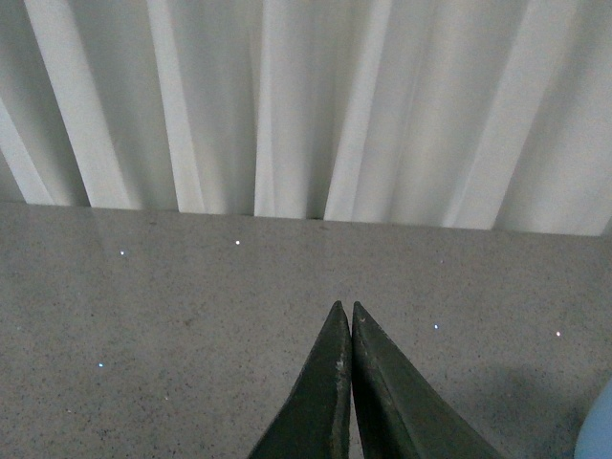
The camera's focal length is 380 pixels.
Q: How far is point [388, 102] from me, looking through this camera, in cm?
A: 53.7 cm
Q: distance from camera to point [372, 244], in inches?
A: 23.9 in
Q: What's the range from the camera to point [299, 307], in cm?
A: 48.0 cm
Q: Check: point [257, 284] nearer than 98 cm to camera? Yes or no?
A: yes
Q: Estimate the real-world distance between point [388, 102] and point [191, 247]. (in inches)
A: 14.1 in
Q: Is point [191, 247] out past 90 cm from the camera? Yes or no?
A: no
